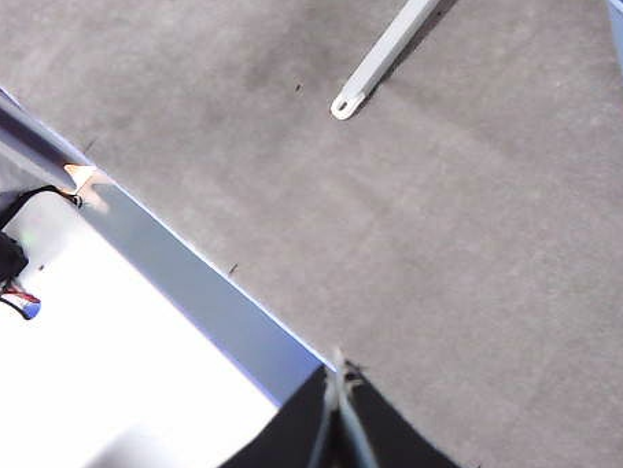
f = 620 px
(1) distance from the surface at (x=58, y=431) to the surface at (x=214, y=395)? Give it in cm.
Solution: About 12.9 cm.
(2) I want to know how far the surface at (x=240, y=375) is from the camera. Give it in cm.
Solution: About 41.9 cm.
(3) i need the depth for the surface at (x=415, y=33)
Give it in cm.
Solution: About 46.6 cm.
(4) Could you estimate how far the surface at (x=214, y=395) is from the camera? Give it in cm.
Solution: About 42.0 cm.
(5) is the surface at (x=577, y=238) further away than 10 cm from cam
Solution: Yes.
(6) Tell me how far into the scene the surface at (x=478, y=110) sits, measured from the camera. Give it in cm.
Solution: About 41.5 cm.
